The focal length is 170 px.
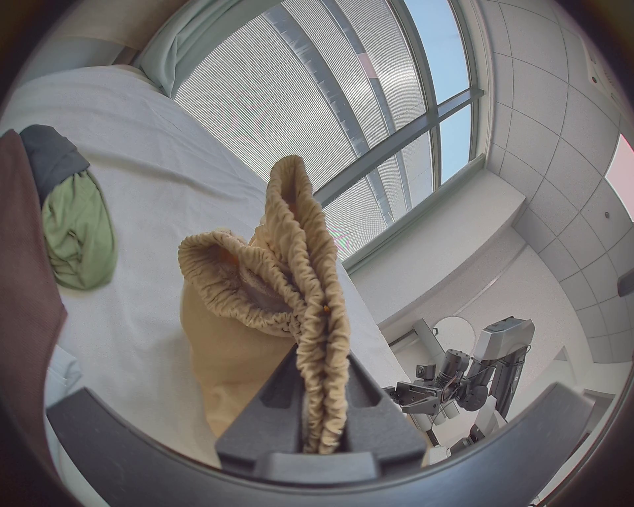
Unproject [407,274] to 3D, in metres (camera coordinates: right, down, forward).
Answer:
(1.083, 0.242, 1.898)

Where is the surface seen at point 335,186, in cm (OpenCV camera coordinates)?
(16.4, -57.7, 140.5)

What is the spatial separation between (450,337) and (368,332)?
2161mm

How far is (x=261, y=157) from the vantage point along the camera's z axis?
3.400 ft

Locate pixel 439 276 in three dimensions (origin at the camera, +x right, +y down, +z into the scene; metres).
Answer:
(1.426, 0.254, 1.718)

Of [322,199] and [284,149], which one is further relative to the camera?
[322,199]

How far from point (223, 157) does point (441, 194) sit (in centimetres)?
234.6

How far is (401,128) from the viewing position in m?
1.248

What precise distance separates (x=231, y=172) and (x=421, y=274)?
2068 millimetres

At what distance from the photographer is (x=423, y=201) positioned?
6.163 feet

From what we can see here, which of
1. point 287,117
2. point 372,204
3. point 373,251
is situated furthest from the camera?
point 373,251

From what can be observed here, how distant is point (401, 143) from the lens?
123.3 centimetres

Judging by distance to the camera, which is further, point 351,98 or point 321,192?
point 321,192

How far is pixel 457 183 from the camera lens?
5.872 ft

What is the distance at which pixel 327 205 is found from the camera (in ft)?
4.880

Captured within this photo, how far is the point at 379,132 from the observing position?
123.4cm

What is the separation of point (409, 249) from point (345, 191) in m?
1.159

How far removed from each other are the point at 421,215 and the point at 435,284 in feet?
2.872

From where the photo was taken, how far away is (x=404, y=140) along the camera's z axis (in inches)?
47.90

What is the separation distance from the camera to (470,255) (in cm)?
159.4

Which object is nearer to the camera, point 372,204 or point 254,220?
point 254,220

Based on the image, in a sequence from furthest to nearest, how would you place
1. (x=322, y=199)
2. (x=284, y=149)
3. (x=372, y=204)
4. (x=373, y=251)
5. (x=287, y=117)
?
(x=373, y=251) → (x=372, y=204) → (x=322, y=199) → (x=284, y=149) → (x=287, y=117)

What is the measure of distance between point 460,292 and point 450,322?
1.540 ft
